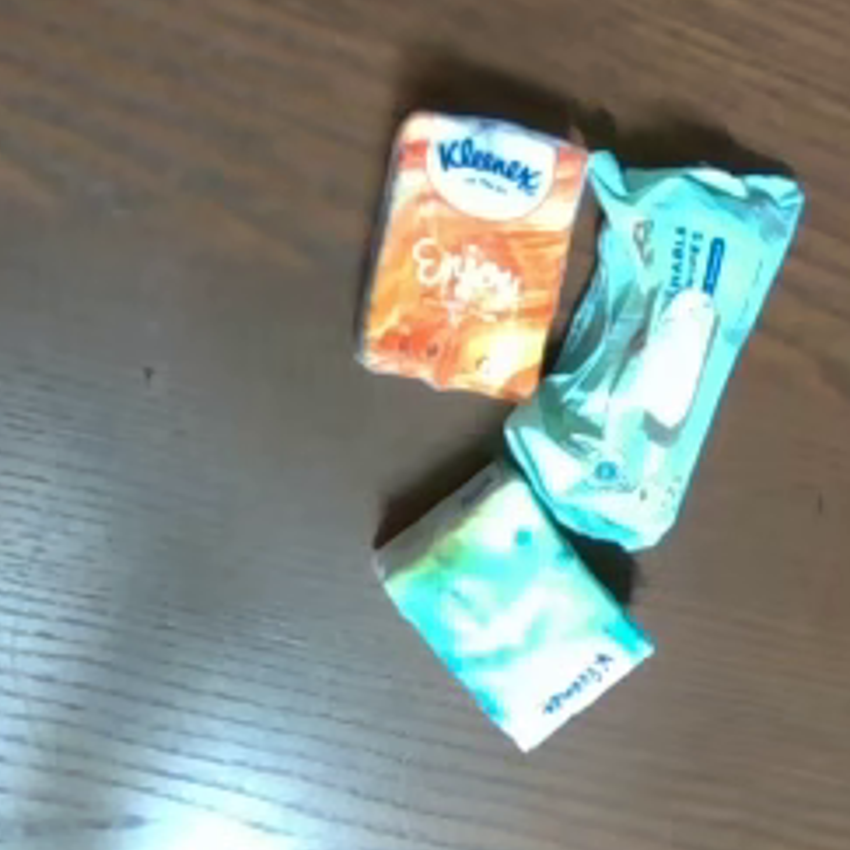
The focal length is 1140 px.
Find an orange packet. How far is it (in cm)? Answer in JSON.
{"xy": [491, 180], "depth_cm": 31.1}
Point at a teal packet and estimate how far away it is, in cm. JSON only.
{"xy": [701, 222], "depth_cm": 32.2}
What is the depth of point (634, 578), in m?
0.38
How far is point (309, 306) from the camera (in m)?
0.34
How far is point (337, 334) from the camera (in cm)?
34.2
